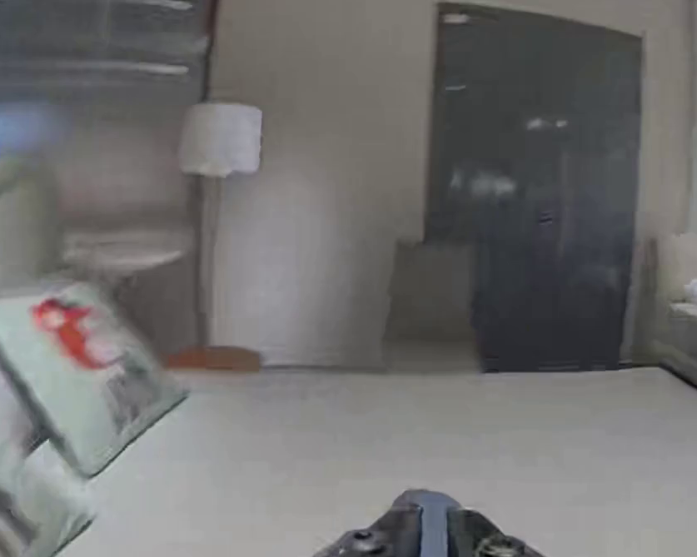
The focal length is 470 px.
[request] Please report the distance between the lens and the spot at pixel (410, 111). Answer in meters.
[reply] 2.76
[request] Could you estimate how far the spot at pixel (200, 15) is from the camera in meters?
[reply] 2.56
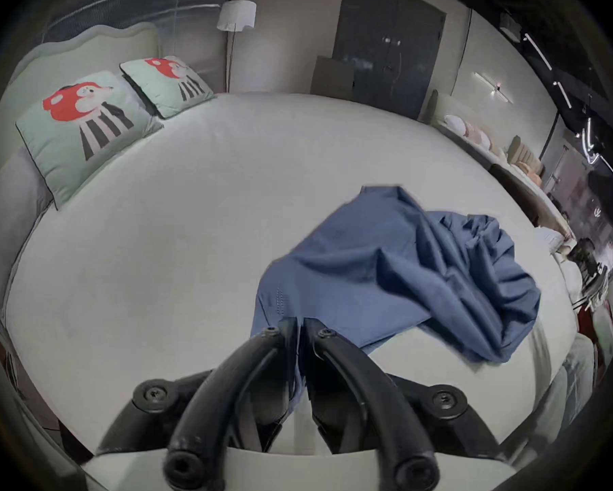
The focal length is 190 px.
[request] Please report the distance between the lens and the spot at pixel (296, 99). Answer in meters.
[reply] 0.80
[request] Could you estimate how far the spot at pixel (179, 295) is from the camera in meters?
[reply] 0.14
